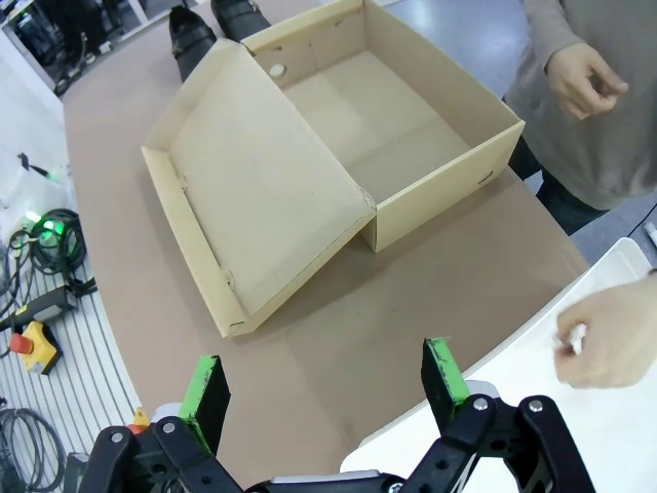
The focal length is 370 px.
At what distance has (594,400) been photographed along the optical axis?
0.347 meters

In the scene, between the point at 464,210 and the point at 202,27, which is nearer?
the point at 464,210

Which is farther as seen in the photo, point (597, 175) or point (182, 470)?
point (597, 175)

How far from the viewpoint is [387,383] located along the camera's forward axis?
1.303ft

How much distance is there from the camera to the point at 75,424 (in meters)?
0.535

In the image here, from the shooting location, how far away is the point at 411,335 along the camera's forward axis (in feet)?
1.354

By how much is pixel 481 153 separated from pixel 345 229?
175 millimetres

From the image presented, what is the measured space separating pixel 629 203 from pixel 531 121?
3.895ft

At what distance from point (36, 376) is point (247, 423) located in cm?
55.2

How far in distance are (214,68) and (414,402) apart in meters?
0.509

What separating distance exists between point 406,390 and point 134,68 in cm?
79.8

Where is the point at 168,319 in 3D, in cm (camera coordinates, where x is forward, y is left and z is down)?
(45.2, 21.0, 8.7)

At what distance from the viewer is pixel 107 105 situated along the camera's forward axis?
0.628 meters

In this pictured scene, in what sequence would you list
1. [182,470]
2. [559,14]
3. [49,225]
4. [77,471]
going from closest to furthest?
[182,470] < [559,14] < [77,471] < [49,225]

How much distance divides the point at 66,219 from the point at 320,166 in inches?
24.32

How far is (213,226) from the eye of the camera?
19.04 inches

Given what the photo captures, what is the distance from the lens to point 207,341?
1.432ft

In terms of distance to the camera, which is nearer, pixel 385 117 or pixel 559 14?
pixel 559 14

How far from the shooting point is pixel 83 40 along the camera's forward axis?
1.956m

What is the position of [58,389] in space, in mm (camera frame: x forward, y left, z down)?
(563, 538, 269)

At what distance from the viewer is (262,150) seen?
426 mm

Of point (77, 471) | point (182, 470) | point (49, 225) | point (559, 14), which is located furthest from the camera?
point (49, 225)

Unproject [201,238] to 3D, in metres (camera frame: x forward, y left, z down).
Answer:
(0.472, 0.168, -0.020)
